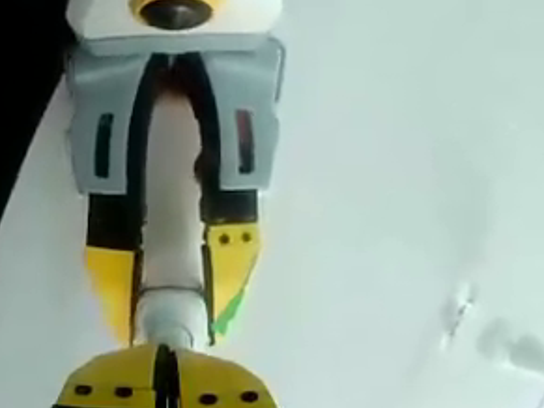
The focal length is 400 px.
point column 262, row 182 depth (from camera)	168 millimeters
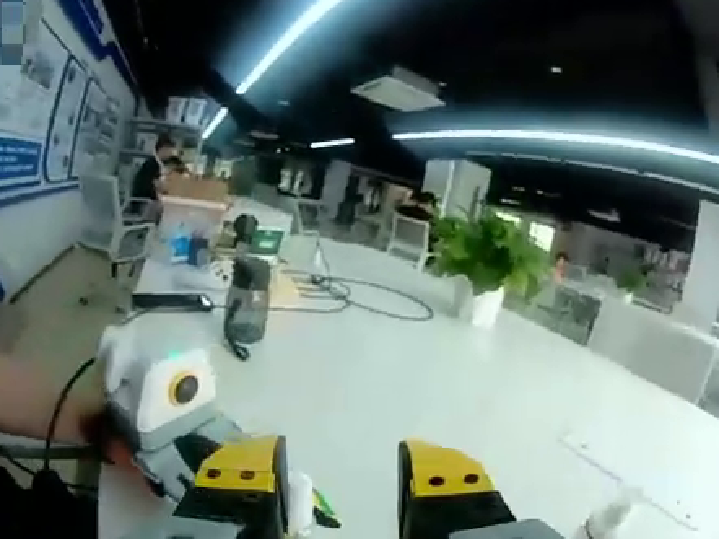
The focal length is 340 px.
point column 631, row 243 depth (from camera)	3813 millimeters
